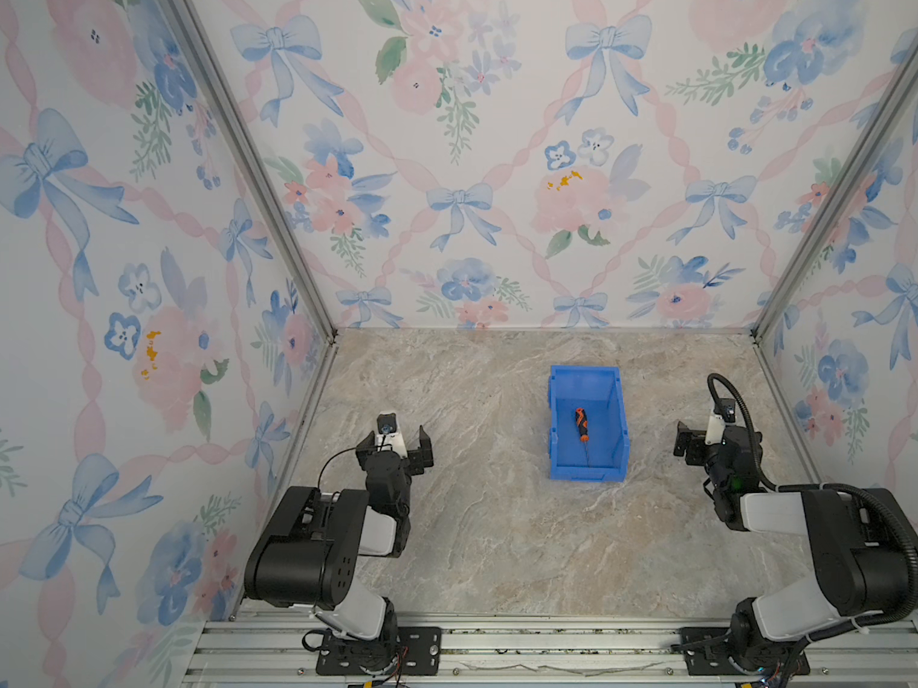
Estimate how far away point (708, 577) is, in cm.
83.6
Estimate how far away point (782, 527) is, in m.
0.601
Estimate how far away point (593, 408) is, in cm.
104.4
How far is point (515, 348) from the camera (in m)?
1.192
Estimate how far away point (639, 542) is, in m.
0.877
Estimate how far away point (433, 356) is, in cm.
117.3
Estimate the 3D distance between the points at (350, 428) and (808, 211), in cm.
112.5
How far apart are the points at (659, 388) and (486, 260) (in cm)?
52.5
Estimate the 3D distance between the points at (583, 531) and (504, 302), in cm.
61.2
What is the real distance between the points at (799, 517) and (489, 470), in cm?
58.2
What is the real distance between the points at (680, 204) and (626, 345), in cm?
36.9
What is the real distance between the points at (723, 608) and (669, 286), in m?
0.735
